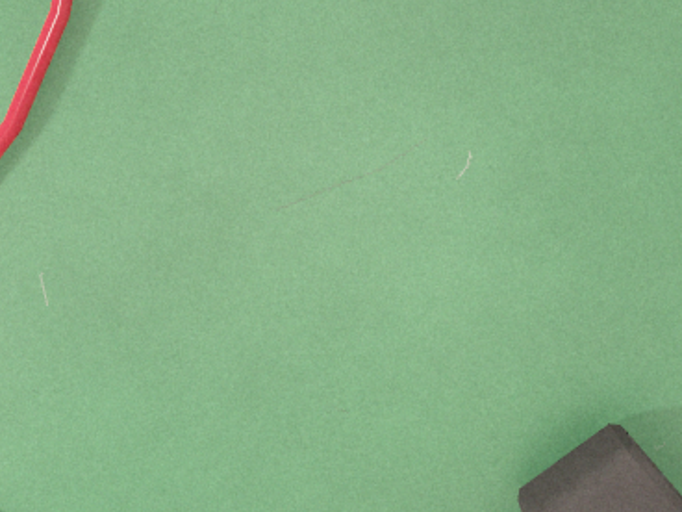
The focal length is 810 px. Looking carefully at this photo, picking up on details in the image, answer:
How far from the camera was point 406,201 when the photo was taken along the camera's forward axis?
15.0 cm

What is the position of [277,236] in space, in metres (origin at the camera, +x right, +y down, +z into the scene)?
(-0.012, -0.004, 0.153)

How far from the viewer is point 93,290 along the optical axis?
0.515ft

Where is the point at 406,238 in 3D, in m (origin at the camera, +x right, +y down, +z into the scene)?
(0.012, -0.003, 0.151)

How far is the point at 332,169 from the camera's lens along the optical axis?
15.0 centimetres

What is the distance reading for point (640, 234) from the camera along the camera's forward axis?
0.15 metres

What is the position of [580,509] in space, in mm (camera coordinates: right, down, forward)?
(43, 45, 143)

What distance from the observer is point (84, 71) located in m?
0.15

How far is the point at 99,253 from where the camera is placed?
155 millimetres

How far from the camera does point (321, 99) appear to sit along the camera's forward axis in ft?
0.48

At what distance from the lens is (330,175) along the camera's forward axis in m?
0.15

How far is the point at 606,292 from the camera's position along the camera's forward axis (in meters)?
0.15
